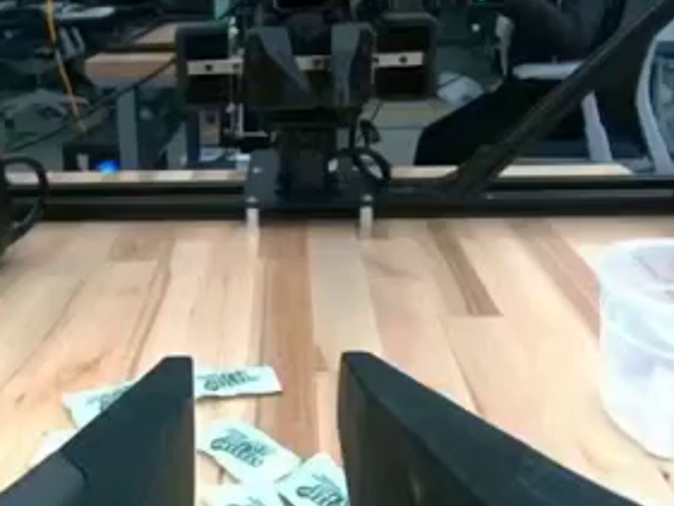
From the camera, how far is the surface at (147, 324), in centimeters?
53.4 centimeters

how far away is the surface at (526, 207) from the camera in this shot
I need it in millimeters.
783 millimeters

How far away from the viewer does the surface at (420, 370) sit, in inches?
19.4 inches

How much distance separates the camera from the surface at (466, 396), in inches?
18.3 inches

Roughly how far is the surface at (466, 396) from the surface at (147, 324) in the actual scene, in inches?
8.6 inches

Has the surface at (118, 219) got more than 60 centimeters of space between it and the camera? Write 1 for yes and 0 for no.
1

